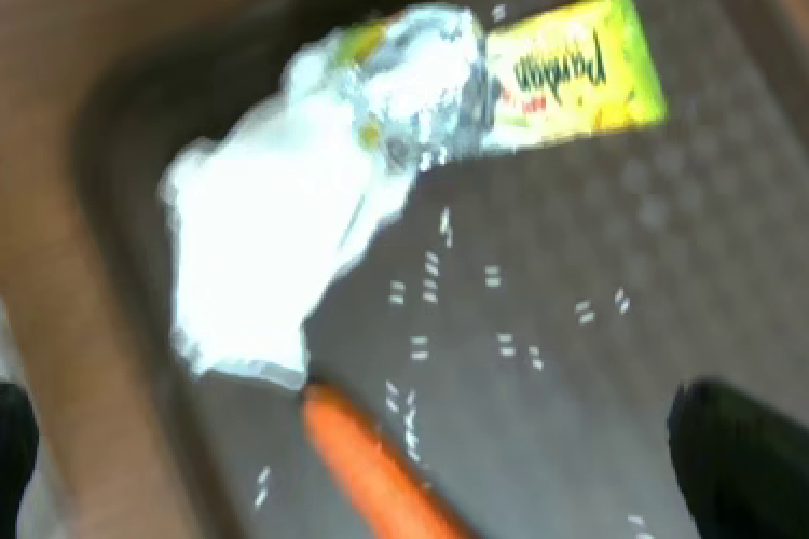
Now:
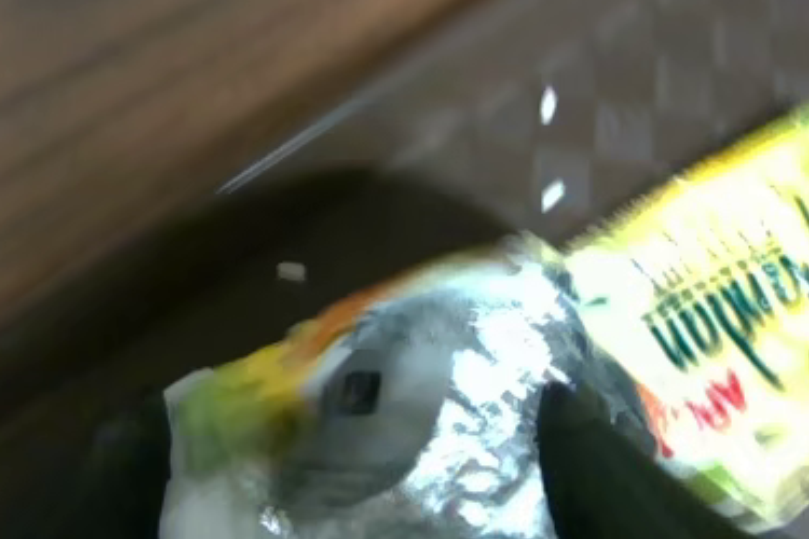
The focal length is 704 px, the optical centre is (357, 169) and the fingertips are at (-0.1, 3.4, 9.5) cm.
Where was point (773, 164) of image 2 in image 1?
[588, 15]
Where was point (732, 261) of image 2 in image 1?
[559, 54]
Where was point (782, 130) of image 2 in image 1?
[597, 0]
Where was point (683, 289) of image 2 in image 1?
[535, 62]
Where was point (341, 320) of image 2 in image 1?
[396, 19]
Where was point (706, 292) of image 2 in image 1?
[544, 65]
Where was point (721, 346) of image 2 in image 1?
[542, 85]
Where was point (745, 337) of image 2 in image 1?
[554, 84]
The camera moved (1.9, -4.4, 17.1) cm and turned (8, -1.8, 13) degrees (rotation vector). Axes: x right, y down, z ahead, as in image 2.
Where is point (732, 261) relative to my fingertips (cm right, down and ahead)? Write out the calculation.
In image 1: (559, 54)
Lens distortion: small
Corrected for the turn = (559, 54) rotated by (-8, 1.8, -13) degrees = (559, 107)
Disparity in x = 559 − 732 = -173 px
Pixels from centre = 559 − 357 = 202 px
Depth = (focal length × move right − pixels from centre × move ahead) / disparity = (704 × 1.9 − 202 × 17.1) / (-173) = (1337.6 − 3454.2) / (-173) = -2116.6 / (-173) = 12.2 cm
Right of the camera = (x − centre x) × depth / focal length = (732 − 357) × 12.2 / 704 = 6.5 cm
Down from the camera = (y − centre y) × depth / focal length = (261 − 169) × 12.2 / 704 = 1.6 cm
From the fingertips = (right, down, depth) − fingertips = (6.5, 1.6, 12.2) − (-0.1, 3.4, 9.5) = (6.6, -1.8, 2.7) cm
Between the fingers? no
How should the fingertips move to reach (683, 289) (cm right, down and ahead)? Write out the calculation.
In image 1: (535, 62)
Lens distortion: small
Corrected for the turn = (535, 62) rotated by (-8, 1.8, -13) degrees = (538, 120)
Disparity in y = 120 − 289 = -169 px
Pixels from centre = 120 − 169 = -49 px
Depth = (focal length × move down − pixels from centre × move ahead) / disparity = (704 × (-4.4) − (-49) × 17.1) / (-169) = (-3097.6 − (-837.9)) / (-169) = -2259.7 / (-169) = 13.4 cm
Right of the camera = (x − centre x) × depth / focal length = (683 − 357) × 13.4 / 704 = 6.2 cm
Down from the camera = (y − centre y) × depth / focal length = (289 − 169) × 13.4 / 704 = 2.3 cm
From the fingertips = (right, down, depth) − fingertips = (6.2, 2.3, 13.4) − (-0.1, 3.4, 9.5) = (6.3, -1.1, 3.9) cm
Between the fingers? no
